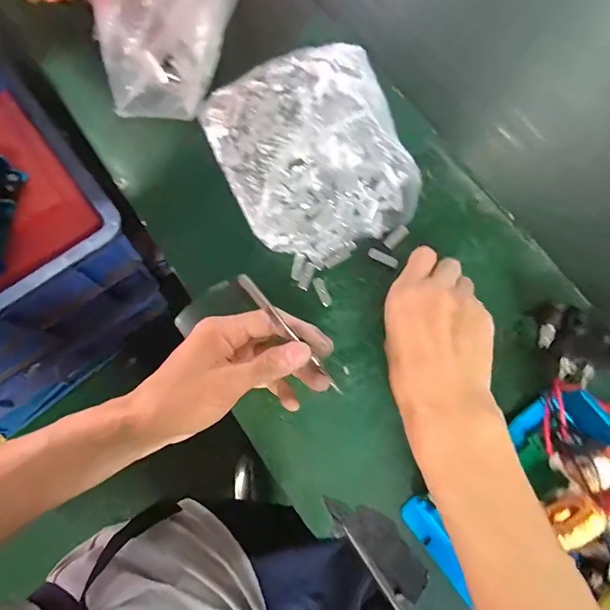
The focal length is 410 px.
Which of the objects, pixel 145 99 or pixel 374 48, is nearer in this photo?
pixel 145 99

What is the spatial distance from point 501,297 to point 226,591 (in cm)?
37.8

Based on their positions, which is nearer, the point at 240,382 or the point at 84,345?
the point at 240,382

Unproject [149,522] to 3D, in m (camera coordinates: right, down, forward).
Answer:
(-0.158, 0.220, 0.389)

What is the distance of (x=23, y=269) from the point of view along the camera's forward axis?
22.40 inches

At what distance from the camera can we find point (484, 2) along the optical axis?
3.571 feet

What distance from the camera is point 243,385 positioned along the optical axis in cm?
27.1

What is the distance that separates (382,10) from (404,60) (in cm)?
13.3

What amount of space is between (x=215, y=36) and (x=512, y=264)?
0.345 m

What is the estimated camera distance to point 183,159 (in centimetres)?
44.7

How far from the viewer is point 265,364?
0.274m

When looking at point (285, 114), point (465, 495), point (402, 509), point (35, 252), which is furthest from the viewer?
point (35, 252)

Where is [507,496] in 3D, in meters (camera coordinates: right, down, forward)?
(0.111, 0.106, 0.222)

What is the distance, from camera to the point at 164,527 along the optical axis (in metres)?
0.388

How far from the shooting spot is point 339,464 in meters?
0.333

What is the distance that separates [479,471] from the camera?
0.229m

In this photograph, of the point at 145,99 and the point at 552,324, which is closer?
the point at 552,324

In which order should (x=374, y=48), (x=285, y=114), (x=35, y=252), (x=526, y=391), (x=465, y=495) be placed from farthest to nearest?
(x=374, y=48) → (x=35, y=252) → (x=285, y=114) → (x=526, y=391) → (x=465, y=495)

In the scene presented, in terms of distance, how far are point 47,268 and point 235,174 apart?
0.313 m

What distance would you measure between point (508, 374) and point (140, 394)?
0.308 metres

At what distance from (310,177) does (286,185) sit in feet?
0.086

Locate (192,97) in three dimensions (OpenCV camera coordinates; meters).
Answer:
(-0.110, -0.199, 0.412)

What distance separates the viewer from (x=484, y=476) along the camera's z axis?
22.8cm
